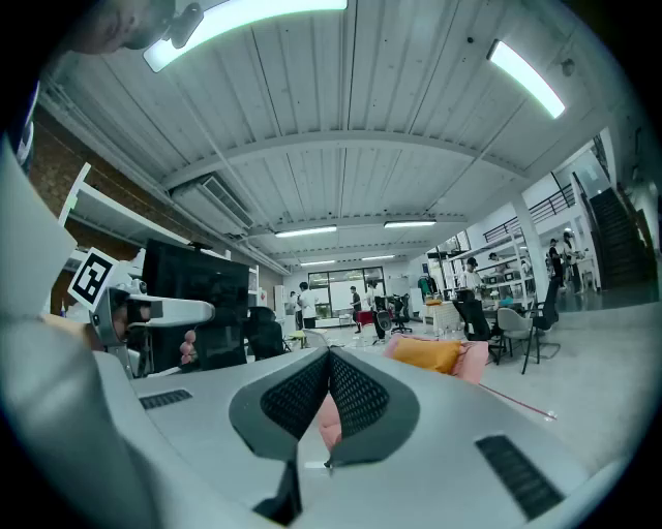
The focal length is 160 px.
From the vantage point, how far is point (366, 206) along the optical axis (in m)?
2.930

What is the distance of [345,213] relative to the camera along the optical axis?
3135mm

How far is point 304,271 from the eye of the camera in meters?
5.192

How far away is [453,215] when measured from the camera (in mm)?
3325

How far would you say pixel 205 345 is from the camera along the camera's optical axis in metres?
1.074

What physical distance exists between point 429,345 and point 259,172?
2547mm

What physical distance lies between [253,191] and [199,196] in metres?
0.828

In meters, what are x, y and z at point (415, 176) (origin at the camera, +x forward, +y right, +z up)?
(2.113, 1.335, 1.495)

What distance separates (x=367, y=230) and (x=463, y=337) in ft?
11.247

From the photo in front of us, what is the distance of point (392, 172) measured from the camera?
2.046 metres

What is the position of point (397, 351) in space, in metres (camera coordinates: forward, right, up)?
(0.813, 0.384, -0.481)

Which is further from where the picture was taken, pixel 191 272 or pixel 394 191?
pixel 394 191

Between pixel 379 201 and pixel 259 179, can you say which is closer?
pixel 259 179

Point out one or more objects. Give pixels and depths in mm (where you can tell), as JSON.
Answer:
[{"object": "pink chair", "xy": [475, 360]}, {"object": "orange pillow", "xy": [426, 355], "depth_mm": 650}]

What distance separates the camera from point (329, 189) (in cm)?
238.4

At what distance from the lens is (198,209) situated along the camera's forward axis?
6.024ft

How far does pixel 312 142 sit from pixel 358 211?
1.904m

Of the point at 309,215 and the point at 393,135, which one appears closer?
the point at 393,135
